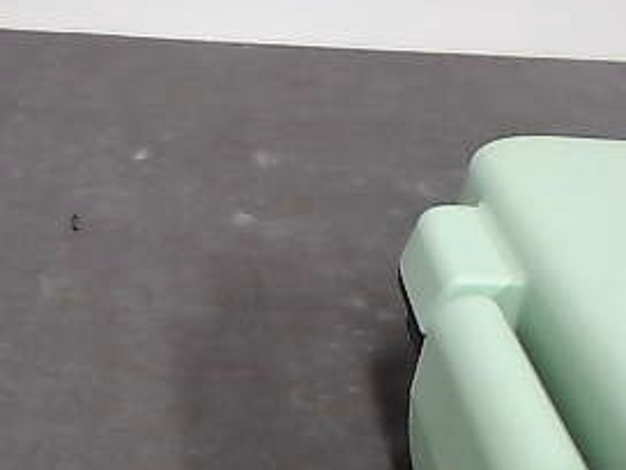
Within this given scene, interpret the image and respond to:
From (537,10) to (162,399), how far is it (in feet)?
1.57

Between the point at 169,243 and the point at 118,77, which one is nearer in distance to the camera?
the point at 169,243

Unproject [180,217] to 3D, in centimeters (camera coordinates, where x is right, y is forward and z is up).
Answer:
(-5.9, 46.6, 0.8)

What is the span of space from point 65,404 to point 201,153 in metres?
0.22

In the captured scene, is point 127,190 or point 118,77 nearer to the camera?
point 127,190

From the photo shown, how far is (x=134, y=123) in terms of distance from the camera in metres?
0.56

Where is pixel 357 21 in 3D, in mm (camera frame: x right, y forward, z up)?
(29, 712, 141)

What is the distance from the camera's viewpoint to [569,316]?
0.26 metres

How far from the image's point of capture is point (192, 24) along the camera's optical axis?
695mm

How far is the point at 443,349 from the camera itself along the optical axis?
274 millimetres

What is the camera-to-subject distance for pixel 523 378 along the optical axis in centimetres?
25.0

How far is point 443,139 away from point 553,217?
292 millimetres

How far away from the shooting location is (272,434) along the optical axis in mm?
335

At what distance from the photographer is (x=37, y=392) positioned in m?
0.34

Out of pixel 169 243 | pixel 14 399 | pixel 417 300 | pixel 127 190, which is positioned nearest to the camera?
pixel 417 300

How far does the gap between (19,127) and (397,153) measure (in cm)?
19.6

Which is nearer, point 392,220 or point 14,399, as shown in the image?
point 14,399

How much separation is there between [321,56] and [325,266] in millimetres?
285

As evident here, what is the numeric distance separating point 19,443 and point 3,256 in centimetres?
11.9

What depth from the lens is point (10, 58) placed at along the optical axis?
2.056 ft

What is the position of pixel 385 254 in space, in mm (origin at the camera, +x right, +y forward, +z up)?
(31, 456, -9)

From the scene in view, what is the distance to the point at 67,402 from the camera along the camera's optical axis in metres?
0.34

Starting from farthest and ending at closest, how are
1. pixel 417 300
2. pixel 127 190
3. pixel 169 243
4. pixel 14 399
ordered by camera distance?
pixel 127 190, pixel 169 243, pixel 14 399, pixel 417 300
